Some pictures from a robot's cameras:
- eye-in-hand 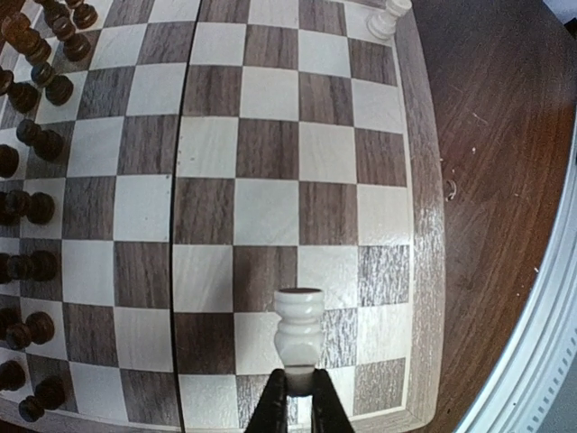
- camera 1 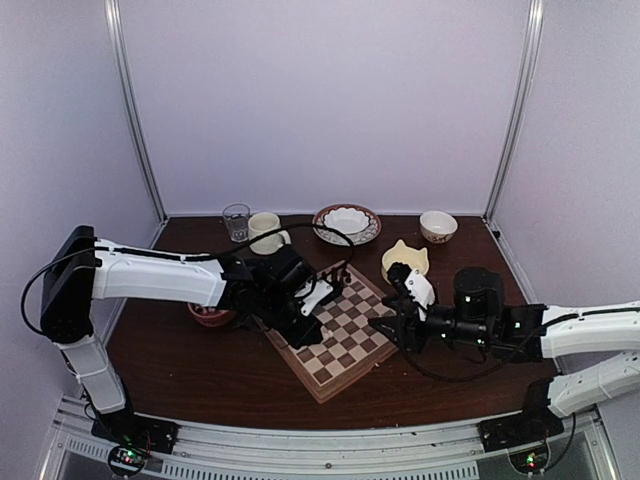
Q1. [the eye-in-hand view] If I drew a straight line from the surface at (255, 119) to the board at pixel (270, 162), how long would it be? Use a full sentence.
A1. The estimated distance from the board at pixel (270, 162) to the surface at (255, 119) is 0.9 inches.

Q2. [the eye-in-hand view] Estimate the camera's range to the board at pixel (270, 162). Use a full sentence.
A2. Along the camera's viewing axis, the board at pixel (270, 162) is 5.5 inches out.

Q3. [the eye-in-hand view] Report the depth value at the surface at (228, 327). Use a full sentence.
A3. In camera coordinates, the surface at (228, 327) has a depth of 5.1 inches.

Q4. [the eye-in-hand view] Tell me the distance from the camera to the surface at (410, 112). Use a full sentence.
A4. The surface at (410, 112) has a depth from the camera of 6.3 inches.

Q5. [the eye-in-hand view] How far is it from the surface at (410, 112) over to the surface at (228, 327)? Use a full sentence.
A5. The vector from the surface at (410, 112) to the surface at (228, 327) has a length of 6.0 inches.

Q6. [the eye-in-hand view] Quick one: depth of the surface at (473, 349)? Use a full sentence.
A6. The distance between the camera and the surface at (473, 349) comes out to 7.3 inches.

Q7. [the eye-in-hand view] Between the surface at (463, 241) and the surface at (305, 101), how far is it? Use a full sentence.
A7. Measured point to point, the surface at (305, 101) and the surface at (463, 241) are 5.5 inches apart.

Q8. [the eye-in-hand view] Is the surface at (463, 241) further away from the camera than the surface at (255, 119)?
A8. yes

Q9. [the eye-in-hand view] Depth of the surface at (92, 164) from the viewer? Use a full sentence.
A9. The depth of the surface at (92, 164) is 4.8 inches.

